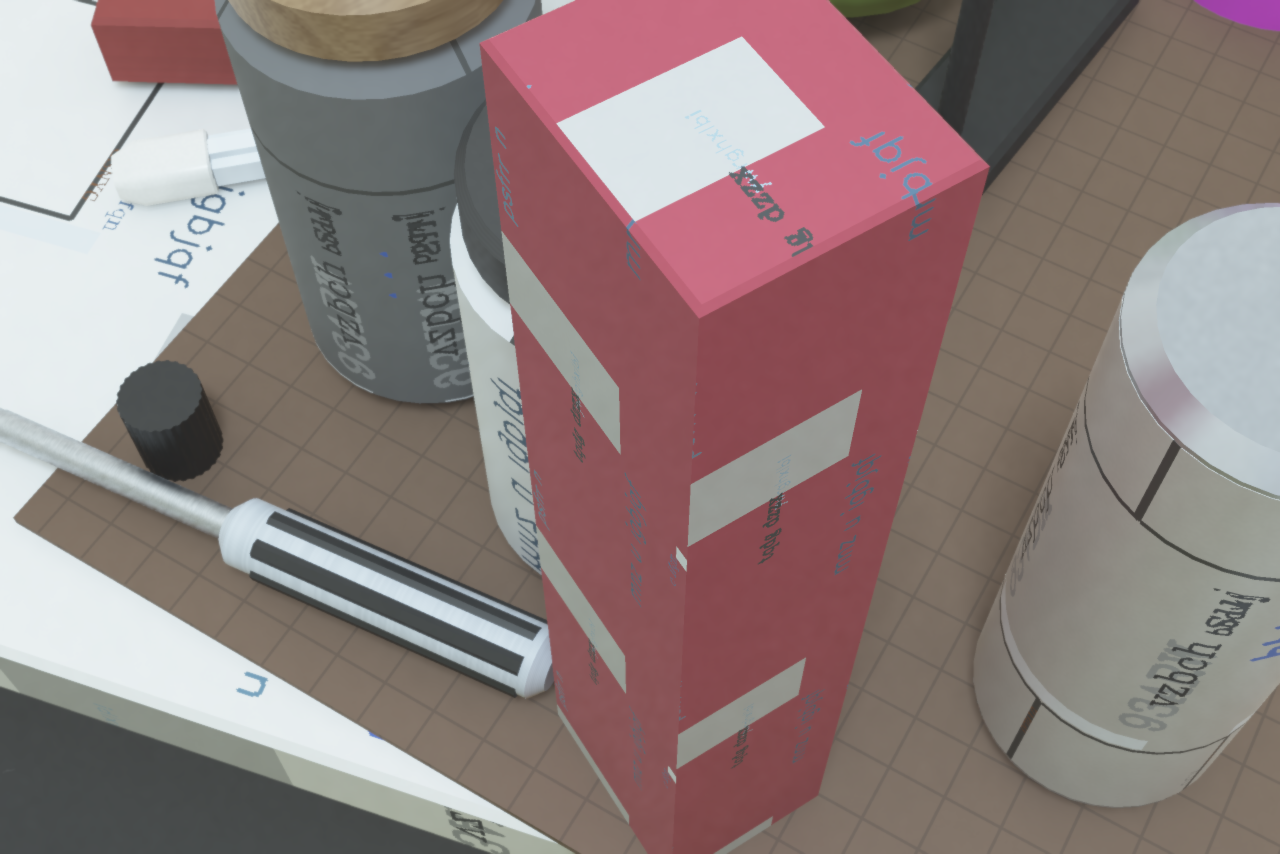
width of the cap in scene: 1.8 cm
